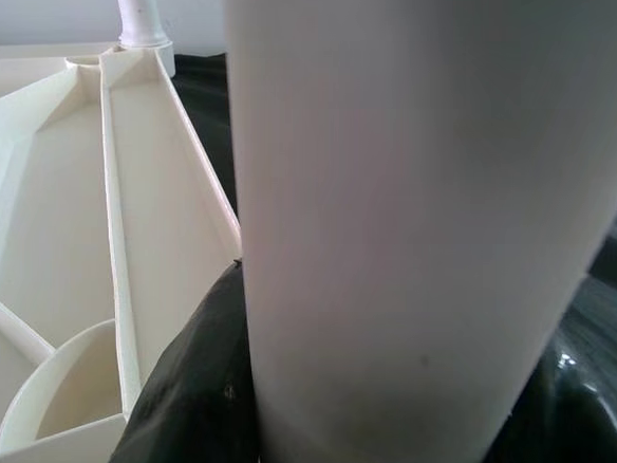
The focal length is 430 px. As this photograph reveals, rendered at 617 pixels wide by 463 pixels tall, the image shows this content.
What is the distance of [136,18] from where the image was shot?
41.7 cm

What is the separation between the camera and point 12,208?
258 millimetres

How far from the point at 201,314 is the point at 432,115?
1.77 inches

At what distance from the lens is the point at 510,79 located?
1.58 inches

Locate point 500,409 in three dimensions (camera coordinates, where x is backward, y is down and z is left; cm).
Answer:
(-5.6, 2.4, -2.5)

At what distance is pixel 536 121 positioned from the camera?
0.04 metres

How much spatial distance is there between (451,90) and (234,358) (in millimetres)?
44

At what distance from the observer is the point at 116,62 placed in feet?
1.31

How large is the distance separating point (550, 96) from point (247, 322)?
46 millimetres

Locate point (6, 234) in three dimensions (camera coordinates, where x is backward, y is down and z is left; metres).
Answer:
(-0.238, 0.001, 0.166)

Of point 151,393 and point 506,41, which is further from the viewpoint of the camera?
point 151,393

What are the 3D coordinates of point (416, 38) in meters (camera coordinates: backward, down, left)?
(-0.039, -0.018, -0.010)

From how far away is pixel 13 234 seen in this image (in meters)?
0.24

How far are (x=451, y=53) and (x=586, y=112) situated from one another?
0.051ft

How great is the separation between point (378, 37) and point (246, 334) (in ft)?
0.14

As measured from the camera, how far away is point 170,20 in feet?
1.43

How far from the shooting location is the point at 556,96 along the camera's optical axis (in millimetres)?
41

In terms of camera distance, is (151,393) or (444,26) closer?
(444,26)

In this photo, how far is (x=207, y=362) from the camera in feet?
0.19

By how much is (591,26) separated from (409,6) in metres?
0.02
